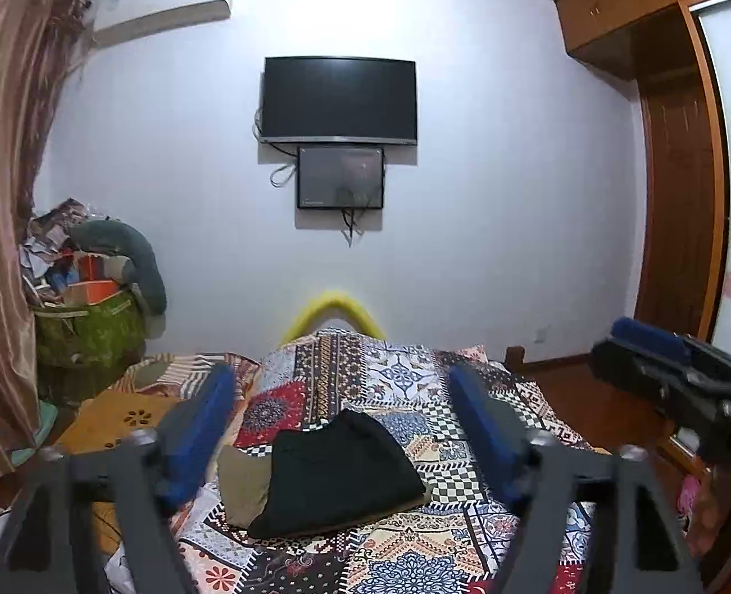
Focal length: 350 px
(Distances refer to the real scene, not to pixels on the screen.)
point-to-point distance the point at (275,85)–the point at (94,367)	155 cm
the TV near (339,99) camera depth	140 cm
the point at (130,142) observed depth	136 cm
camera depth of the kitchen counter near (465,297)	Not in view
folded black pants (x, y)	(336,472)
